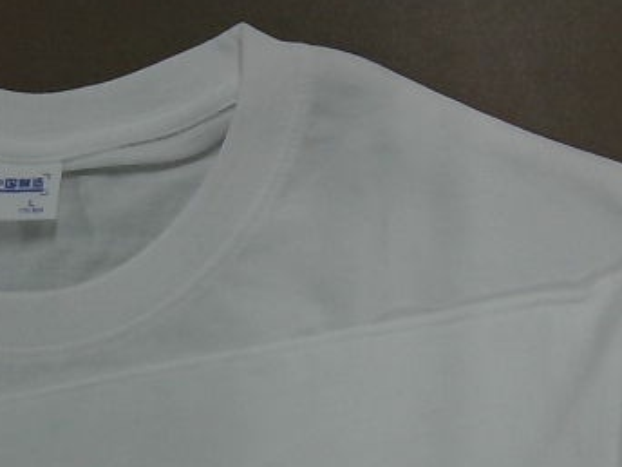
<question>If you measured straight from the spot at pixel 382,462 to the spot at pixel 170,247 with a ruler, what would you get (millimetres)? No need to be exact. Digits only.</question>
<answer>108</answer>
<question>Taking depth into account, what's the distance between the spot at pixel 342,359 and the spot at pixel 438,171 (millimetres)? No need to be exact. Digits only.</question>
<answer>76</answer>
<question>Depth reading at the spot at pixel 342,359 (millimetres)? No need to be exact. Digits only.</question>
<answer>295</answer>
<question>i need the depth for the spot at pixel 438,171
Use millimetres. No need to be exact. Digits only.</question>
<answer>306</answer>
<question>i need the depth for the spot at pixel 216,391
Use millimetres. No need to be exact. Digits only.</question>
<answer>293</answer>
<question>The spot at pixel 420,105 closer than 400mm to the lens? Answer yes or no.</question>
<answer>Yes</answer>
